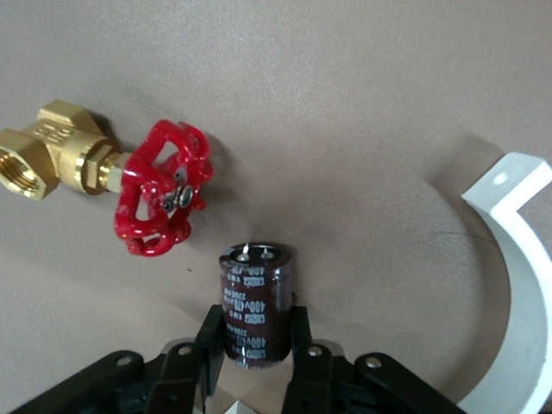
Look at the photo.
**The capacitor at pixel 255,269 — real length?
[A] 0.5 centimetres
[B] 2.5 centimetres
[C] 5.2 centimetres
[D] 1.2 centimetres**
C

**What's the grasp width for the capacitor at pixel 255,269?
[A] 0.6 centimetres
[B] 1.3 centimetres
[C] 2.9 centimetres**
C

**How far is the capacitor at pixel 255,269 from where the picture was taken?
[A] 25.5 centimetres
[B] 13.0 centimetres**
B

